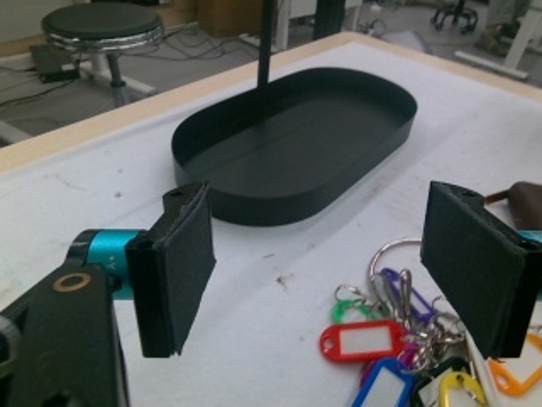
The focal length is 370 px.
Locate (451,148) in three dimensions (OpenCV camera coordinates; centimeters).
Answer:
(19.6, -6.0, 39.1)

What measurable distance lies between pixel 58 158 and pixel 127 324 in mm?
198

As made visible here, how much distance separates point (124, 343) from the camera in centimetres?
21.0

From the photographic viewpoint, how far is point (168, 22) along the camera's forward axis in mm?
2572

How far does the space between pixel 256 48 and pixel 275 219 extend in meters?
2.340

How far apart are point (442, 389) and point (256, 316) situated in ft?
0.364

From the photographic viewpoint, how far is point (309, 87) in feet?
1.515

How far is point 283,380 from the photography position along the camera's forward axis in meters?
0.199

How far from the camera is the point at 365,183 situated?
335mm

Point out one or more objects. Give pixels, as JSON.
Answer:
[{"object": "metal ring", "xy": [371, 268]}]

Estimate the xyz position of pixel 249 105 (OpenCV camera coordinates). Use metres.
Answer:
(-0.023, -0.107, 0.405)

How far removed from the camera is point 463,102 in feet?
1.581

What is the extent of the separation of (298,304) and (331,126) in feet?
0.776

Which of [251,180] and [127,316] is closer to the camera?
[127,316]

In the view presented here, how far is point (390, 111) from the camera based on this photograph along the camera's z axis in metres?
0.436

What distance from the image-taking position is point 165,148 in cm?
36.1

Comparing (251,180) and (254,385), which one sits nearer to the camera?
(254,385)

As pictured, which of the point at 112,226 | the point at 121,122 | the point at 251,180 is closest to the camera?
the point at 112,226
